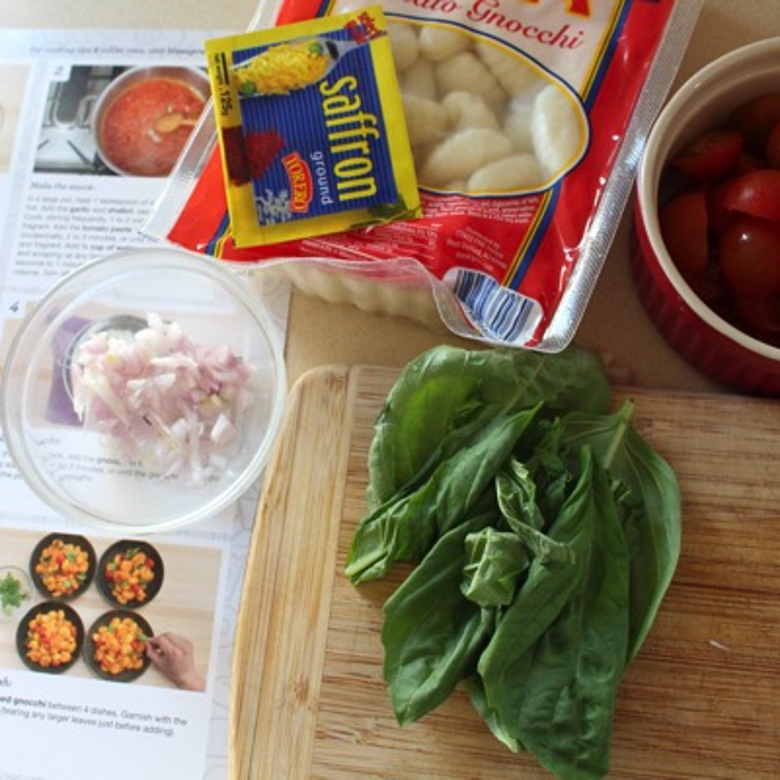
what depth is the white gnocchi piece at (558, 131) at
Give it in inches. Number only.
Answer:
16.7
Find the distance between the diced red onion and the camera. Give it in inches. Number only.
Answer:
17.2
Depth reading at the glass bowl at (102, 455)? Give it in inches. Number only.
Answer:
17.7
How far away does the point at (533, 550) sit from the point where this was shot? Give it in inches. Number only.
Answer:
15.0
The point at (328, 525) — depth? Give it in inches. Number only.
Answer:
16.4
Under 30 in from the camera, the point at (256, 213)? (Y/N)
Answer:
Y.
